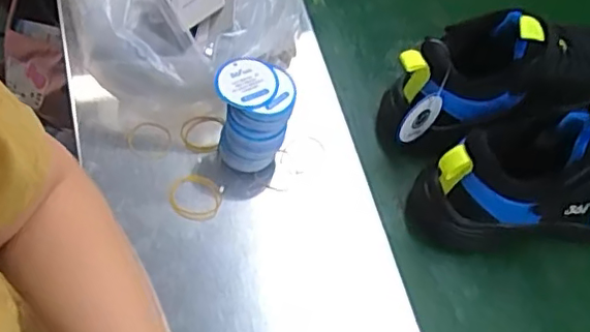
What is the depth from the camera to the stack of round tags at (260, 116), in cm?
50.6
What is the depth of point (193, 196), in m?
0.51
